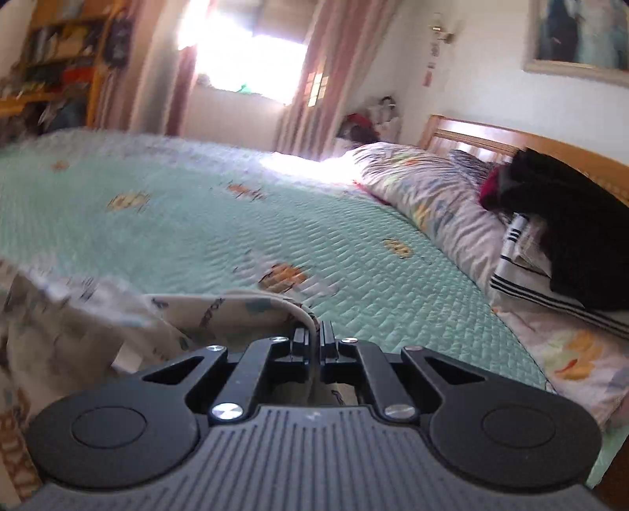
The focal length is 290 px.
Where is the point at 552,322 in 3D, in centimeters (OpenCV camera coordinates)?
(38.9, 10.9, 35.4)

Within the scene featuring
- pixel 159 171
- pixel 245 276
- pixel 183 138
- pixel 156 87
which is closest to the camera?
pixel 245 276

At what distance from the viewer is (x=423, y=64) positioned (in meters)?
1.896

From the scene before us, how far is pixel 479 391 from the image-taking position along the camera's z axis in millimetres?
57

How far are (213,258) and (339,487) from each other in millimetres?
388

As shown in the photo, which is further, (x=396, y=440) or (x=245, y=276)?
(x=245, y=276)

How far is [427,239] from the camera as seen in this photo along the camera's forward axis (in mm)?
774

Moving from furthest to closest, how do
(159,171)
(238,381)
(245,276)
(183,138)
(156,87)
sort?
(183,138)
(156,87)
(159,171)
(245,276)
(238,381)

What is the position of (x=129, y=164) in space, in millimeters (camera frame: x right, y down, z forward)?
(-581, -287, 754)

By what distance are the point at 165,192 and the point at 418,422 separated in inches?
26.36

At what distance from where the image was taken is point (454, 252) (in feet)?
2.137

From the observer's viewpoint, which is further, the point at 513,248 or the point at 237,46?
the point at 237,46

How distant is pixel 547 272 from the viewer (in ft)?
1.222

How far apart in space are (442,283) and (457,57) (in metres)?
1.931

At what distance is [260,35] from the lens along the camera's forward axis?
7.861 ft

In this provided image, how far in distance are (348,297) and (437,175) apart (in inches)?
24.82

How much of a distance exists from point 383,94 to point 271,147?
110.8 cm

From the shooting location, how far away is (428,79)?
1.790 m

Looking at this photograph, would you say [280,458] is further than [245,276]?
No

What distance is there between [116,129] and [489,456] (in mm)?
2594

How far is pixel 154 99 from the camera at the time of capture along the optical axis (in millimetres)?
1824

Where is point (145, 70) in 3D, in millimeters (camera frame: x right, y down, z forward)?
(-1315, -1441, 1647)

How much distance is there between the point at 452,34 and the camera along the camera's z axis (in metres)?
1.550
